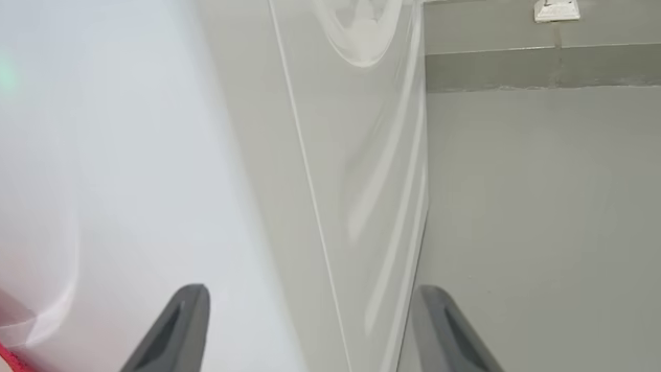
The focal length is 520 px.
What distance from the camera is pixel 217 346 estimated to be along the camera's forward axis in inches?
9.30

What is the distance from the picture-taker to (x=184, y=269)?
7.98 inches

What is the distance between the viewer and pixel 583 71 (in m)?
0.82

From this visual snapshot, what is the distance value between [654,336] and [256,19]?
49.5cm

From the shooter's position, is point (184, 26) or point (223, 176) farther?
point (223, 176)

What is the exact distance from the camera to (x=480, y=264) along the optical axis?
1.922ft

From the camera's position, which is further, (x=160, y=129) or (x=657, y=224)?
(x=657, y=224)

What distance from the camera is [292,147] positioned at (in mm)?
202

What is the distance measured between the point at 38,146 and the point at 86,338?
11.8 centimetres

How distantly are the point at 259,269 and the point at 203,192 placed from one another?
0.04 m

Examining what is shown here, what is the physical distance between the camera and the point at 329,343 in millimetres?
267

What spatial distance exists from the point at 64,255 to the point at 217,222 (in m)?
0.10

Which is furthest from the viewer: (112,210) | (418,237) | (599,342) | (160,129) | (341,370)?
(418,237)

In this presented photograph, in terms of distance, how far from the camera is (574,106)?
798 millimetres

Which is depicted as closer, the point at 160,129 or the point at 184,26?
the point at 184,26

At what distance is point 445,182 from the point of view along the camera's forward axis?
2.324 ft

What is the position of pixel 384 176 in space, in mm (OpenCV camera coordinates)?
(38, -6, 377)

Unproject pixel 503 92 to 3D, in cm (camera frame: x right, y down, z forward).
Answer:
(27.9, -15.0, 86.5)

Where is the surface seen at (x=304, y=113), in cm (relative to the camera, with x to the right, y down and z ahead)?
(-1.1, -2.9, 21.3)

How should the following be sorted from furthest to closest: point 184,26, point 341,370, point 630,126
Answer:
point 630,126
point 341,370
point 184,26

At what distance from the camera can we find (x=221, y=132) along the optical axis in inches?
6.15

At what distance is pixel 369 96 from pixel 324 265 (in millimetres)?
119

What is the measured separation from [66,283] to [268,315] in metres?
0.11
